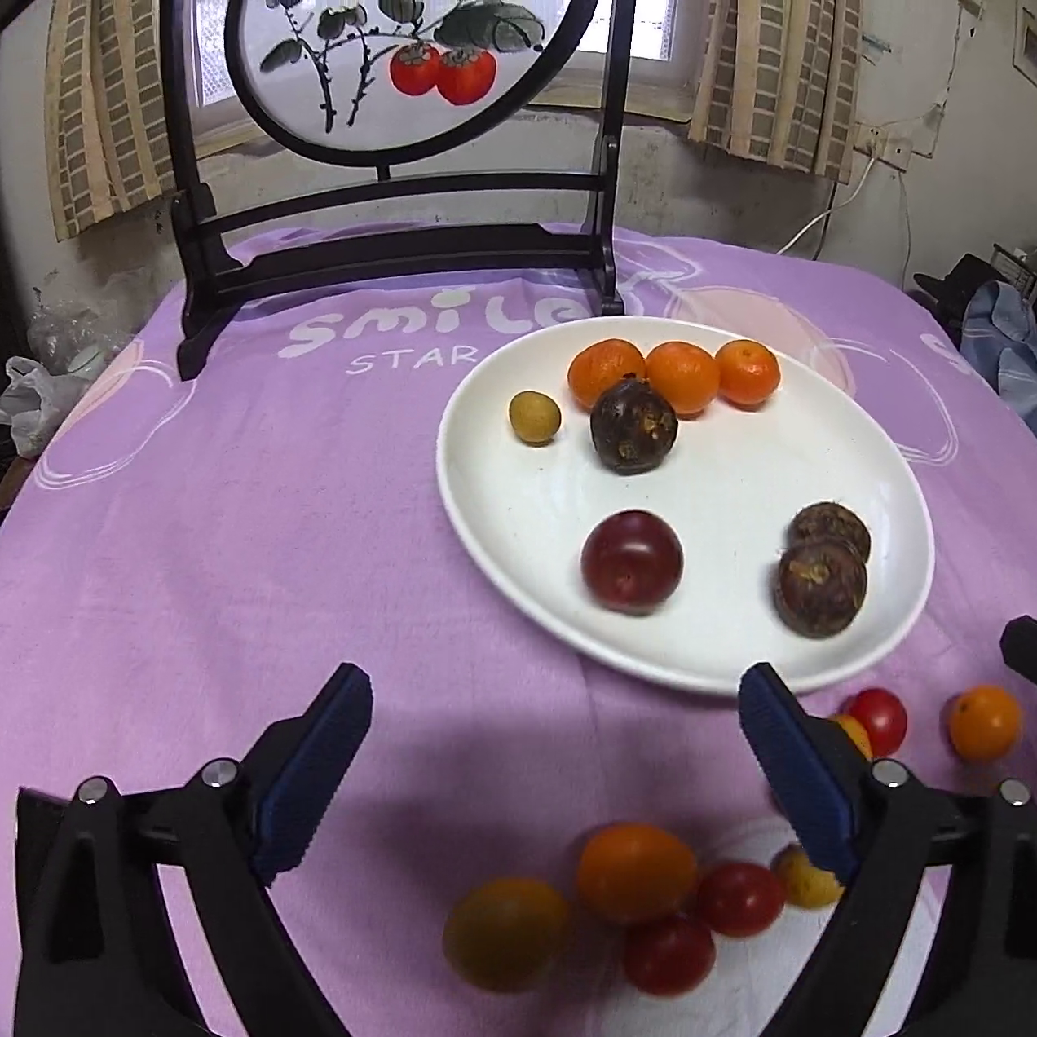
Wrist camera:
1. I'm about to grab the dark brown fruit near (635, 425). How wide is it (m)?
Around 0.044 m across.
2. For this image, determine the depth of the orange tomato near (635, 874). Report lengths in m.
The camera is 0.121 m from the orange tomato near (635, 874).
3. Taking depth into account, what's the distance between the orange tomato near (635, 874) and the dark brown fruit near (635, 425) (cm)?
That's roughly 19.0 cm.
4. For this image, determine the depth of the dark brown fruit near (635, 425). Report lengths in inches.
It's 9.2 in away.
